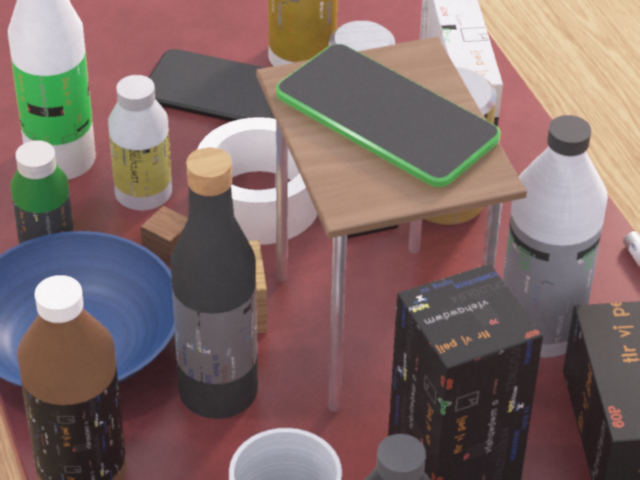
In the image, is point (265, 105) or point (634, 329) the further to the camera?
point (265, 105)

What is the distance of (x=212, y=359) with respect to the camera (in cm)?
126.2

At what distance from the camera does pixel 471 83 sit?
1402 millimetres

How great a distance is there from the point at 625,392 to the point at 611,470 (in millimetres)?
56

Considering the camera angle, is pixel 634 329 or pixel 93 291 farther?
pixel 93 291

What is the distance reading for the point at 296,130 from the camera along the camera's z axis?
4.043 feet

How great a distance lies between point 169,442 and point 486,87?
1.245 feet

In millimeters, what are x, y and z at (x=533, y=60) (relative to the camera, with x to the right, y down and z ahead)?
(317, -266, 2603)

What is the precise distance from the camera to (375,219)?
3.835 ft

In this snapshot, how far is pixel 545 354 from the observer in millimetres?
1355

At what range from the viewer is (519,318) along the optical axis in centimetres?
112.9

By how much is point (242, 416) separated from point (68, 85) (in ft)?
1.04

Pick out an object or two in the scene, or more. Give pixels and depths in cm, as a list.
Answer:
- bottle (556, 232): 126.3 cm

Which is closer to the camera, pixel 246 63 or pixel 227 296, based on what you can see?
pixel 227 296

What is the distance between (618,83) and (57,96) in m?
1.32

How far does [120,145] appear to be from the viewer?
1.42m

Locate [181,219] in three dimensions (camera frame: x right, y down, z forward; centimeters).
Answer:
(-11.2, -1.7, 141.8)

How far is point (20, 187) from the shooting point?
1.37m
